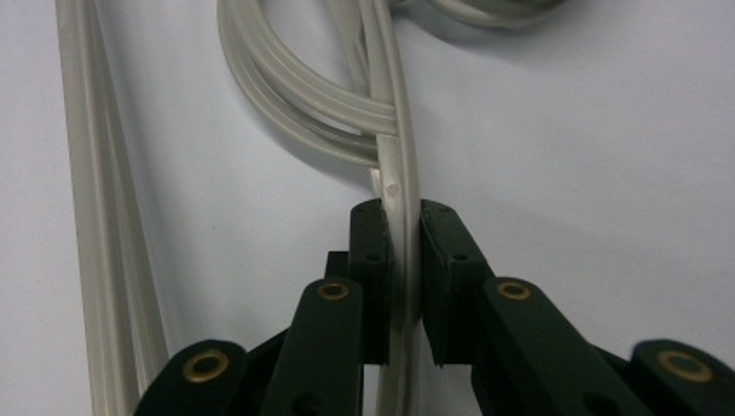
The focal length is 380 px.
the depth at the spot at pixel [52, 61]?
~15.5 cm
how far between the spot at pixel [52, 61] and the spot at pixel [283, 215]
~13.0 cm
Depth of the spot at pixel [640, 73] from the viewer?
~12.3 cm
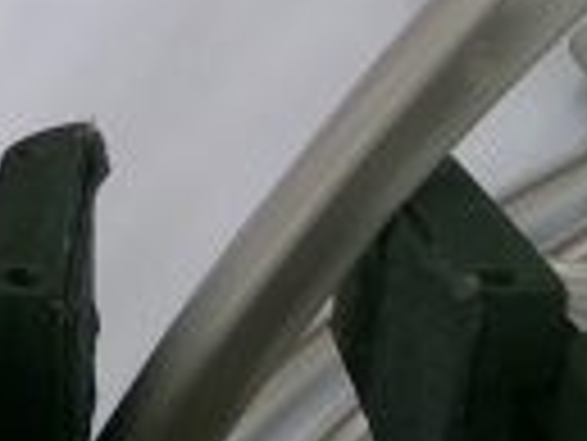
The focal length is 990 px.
the depth at the spot at pixel [452, 220]?
~8.9 cm
how far between the spot at pixel [302, 111] and the spot at pixel [452, 220]
~22.8 cm
Depth of the spot at pixel [325, 229] from the viewer?
~8.5 cm
